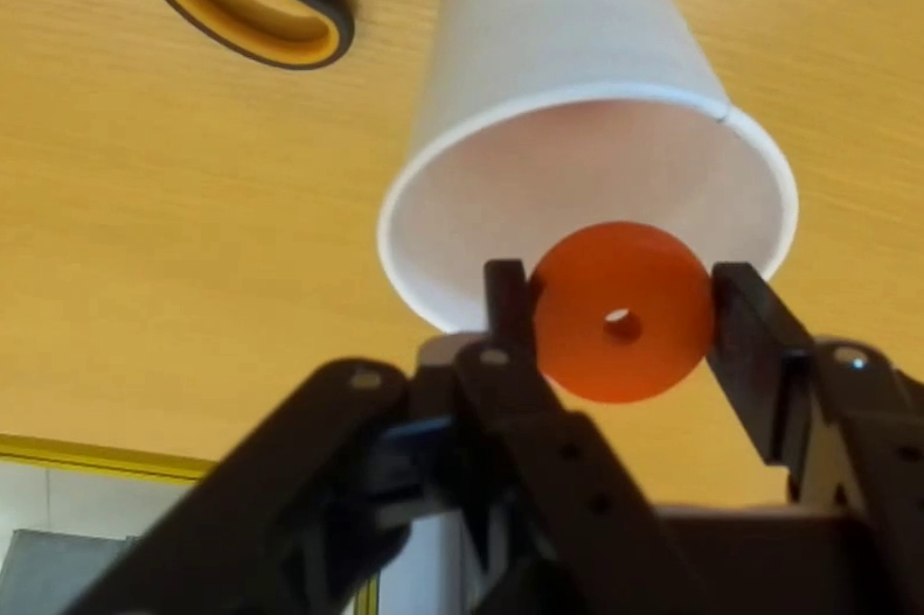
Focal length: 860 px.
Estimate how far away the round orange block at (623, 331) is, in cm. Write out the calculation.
Actual size ≈ 3.7 cm
Endpoints: (623, 222), (623, 403)
Size in the image = 403 - 222 = 181 px
Depth = focal length × actual size / size in the image = 860 × 3.7 / 181 = 17.6 cm
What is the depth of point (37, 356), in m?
0.389
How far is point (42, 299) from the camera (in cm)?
36.0
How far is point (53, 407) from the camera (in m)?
0.420
